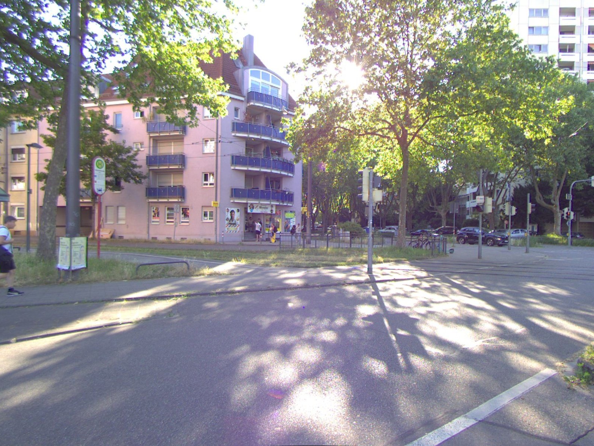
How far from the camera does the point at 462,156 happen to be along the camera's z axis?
67.1 feet

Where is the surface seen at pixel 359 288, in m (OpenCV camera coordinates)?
(1.57, 1.58, 9.07)

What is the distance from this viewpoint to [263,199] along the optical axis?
107ft

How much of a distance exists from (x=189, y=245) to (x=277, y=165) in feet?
43.7

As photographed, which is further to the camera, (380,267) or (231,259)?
(231,259)

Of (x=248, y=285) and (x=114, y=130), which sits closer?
(x=248, y=285)

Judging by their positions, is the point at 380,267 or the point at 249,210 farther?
the point at 249,210

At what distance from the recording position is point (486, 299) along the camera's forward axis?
7.74 meters

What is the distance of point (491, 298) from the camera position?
25.3ft

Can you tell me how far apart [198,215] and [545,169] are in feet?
122

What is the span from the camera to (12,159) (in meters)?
38.3

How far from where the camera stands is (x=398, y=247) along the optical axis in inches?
793

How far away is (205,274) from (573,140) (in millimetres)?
37497

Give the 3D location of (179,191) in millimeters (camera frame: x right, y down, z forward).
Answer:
(-9963, -2521, 31619)

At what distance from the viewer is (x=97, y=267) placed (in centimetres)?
1188

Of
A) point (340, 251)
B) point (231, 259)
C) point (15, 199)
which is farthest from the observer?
point (15, 199)

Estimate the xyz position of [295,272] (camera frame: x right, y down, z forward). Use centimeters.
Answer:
(-3, 153, 1169)

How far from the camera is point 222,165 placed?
102ft

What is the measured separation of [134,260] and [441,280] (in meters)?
10.5

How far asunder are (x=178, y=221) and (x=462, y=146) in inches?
922

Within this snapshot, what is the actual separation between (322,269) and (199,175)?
21654 mm

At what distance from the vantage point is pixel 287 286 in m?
9.40

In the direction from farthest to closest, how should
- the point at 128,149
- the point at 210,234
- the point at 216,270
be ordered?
the point at 128,149 > the point at 210,234 > the point at 216,270
